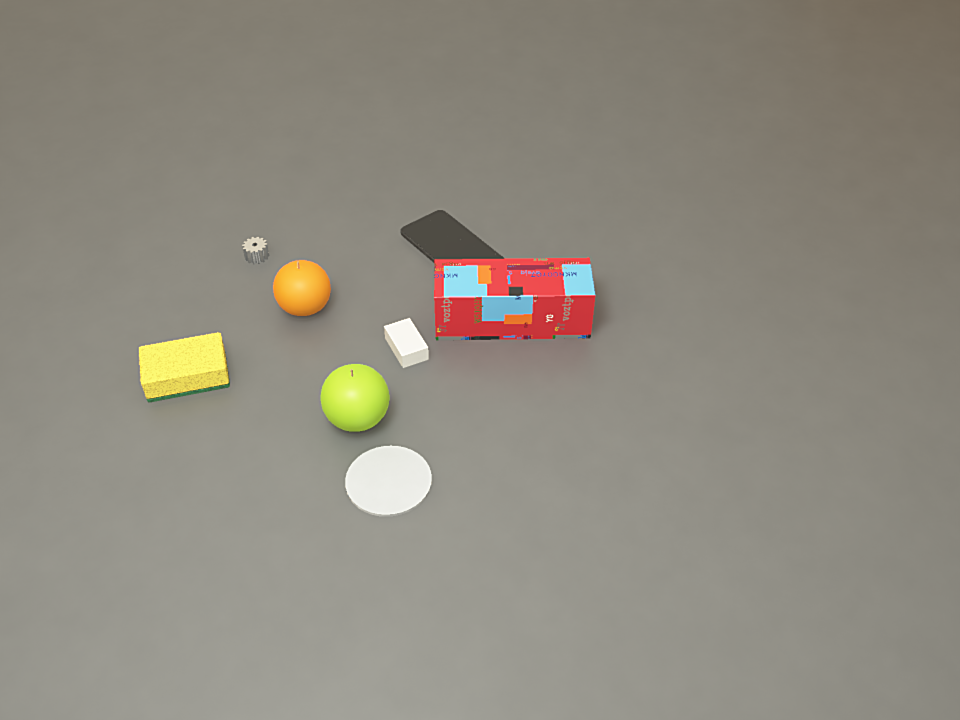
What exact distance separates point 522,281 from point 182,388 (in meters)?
0.427

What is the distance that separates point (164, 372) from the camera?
120.3 cm

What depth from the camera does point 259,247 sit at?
138.5 centimetres

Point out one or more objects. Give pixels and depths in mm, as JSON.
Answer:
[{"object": "sponge", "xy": [183, 367], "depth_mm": 1208}, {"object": "coaster", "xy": [388, 481], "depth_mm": 1132}]

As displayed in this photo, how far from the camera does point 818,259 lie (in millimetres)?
1404

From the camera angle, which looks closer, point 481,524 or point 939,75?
point 481,524

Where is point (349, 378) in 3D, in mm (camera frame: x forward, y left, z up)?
(1147, 146, -21)

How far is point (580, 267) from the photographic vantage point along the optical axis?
127.7 centimetres

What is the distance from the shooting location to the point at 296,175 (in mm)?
1535

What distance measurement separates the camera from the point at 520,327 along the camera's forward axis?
127.8 centimetres

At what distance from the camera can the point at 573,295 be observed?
1242 mm

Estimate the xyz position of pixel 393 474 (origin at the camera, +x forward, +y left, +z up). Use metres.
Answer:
(1.139, 0.096, -0.127)

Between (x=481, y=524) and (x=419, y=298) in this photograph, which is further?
(x=419, y=298)

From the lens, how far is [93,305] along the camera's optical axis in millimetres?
1335

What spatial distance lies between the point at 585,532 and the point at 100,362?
631 millimetres

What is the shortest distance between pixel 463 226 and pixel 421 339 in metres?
0.244

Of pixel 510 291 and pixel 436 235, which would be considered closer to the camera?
pixel 510 291

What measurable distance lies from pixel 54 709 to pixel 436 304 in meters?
0.598
